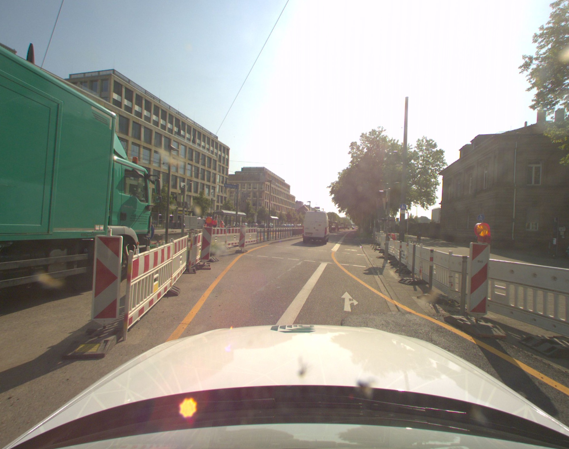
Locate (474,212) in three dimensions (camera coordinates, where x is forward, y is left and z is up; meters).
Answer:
(27.29, -19.80, 1.22)

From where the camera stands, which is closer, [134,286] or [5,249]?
[134,286]

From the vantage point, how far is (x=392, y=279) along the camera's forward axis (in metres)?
7.84

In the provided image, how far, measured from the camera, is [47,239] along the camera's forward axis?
460 cm

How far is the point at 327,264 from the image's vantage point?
10245 millimetres

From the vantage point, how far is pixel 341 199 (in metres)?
43.1

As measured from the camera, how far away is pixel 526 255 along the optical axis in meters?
18.0

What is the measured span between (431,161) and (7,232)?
4622cm

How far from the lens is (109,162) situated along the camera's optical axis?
5.40 meters

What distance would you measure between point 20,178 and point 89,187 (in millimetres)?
1157

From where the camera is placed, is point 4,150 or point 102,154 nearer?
point 4,150

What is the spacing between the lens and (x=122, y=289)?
351cm

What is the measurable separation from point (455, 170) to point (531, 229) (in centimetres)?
1339

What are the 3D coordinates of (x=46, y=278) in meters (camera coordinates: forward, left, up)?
(4.35, 3.83, -0.86)

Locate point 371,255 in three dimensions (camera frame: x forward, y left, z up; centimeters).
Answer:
(1477, -487, -172)

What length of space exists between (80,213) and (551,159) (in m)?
31.5

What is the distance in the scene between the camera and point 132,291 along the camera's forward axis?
3.64m

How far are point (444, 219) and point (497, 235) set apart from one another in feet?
48.4

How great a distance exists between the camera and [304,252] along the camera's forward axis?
13817 mm

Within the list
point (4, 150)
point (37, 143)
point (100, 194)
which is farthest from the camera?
point (100, 194)

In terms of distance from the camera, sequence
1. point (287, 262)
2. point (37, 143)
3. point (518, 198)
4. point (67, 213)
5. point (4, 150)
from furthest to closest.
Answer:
point (518, 198) → point (287, 262) → point (67, 213) → point (37, 143) → point (4, 150)

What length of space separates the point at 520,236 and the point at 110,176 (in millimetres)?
29113

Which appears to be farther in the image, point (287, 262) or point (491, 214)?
point (491, 214)
